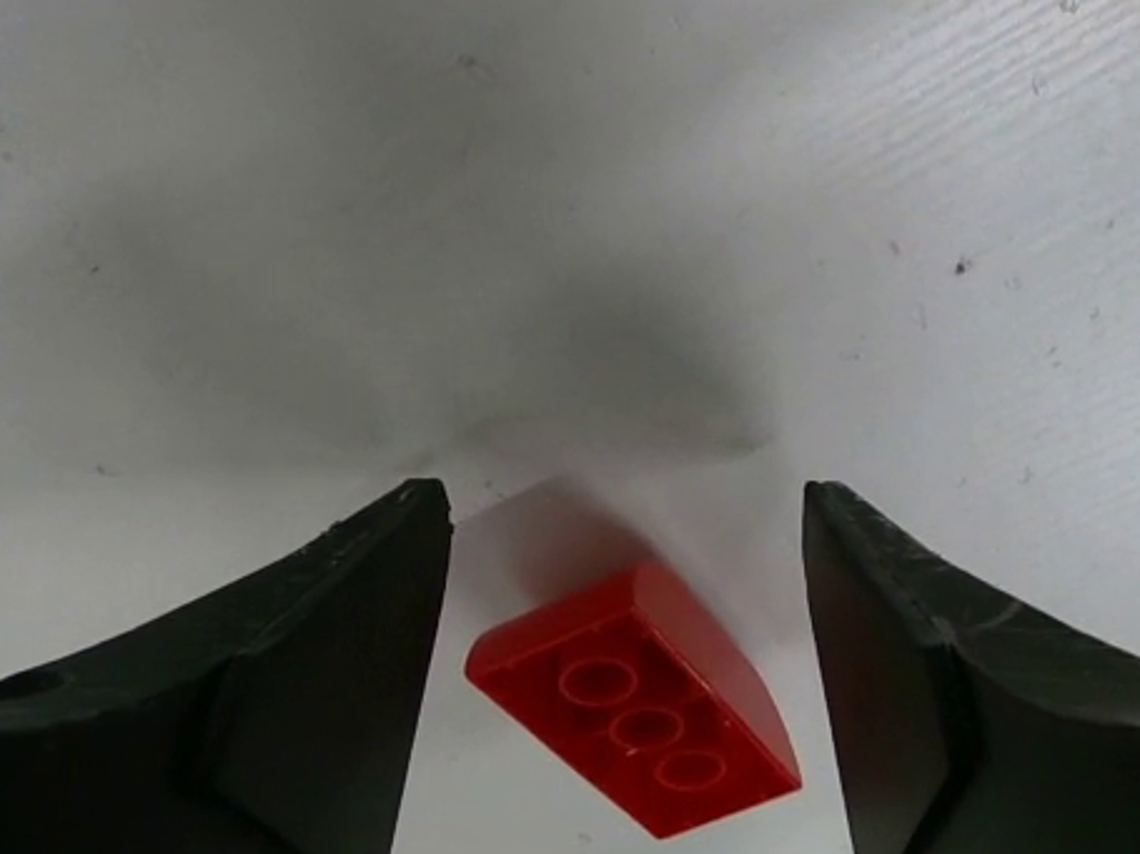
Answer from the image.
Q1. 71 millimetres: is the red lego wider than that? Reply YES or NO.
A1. NO

